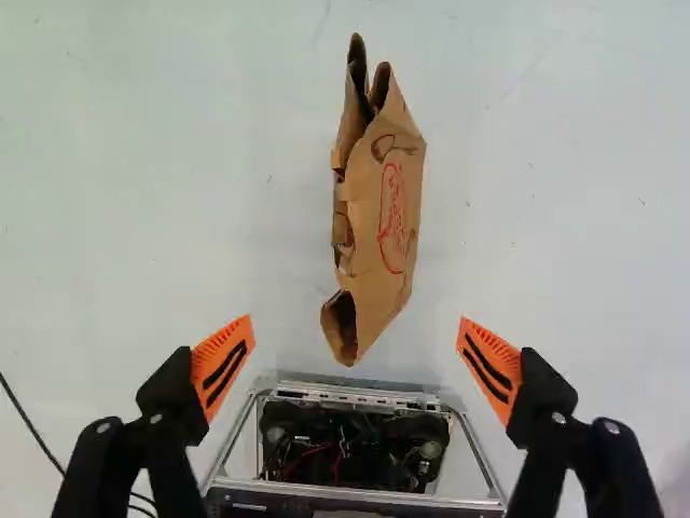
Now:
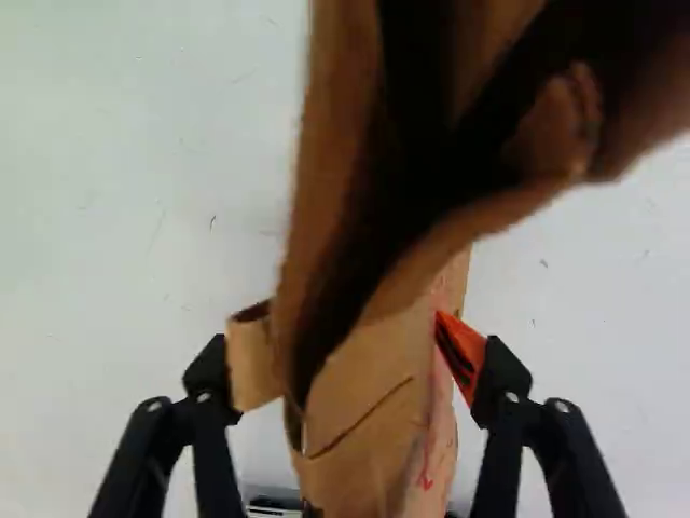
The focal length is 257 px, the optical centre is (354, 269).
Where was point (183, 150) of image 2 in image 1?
[255, 137]
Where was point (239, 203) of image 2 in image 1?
[286, 168]
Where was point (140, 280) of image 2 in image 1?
[222, 217]
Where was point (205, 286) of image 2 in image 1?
[262, 220]
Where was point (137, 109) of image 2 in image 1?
[230, 113]
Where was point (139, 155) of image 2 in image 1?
[229, 140]
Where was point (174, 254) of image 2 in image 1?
[244, 200]
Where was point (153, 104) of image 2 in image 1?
[240, 110]
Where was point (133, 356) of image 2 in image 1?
[211, 270]
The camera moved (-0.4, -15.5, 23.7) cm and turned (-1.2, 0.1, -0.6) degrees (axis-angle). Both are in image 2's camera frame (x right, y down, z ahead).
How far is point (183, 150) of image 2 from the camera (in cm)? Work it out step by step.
In image 1: (255, 137)
Lens distortion: small
Corrected for the turn = (255, 137) rotated by (1.2, -0.1, 0.6) degrees = (255, 129)
Disparity in x = 255 - 183 = 72 px
Pixels from centre = 255 - 354 = -99 px
Depth = (focal length * move right - pixels from centre * move ahead) / disparity = (257 * (-0.4) - (-99) * 23.7) / 72 = (-102.8 - (-2346.3)) / 72 = 2243.5 / 72 = 31.2 cm
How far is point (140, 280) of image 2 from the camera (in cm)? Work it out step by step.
In image 1: (222, 217)
Lens distortion: small
Corrected for the turn = (222, 217) rotated by (1.2, -0.1, 0.6) degrees = (221, 210)
Disparity in x = 221 - 140 = 81 px
Pixels from centre = 221 - 354 = -133 px
Depth = (focal length * move right - pixels from centre * move ahead) / disparity = (257 * (-0.4) - (-133) * 23.7) / 81 = (-102.8 - (-3152.1)) / 81 = 3049.3 / 81 = 37.6 cm
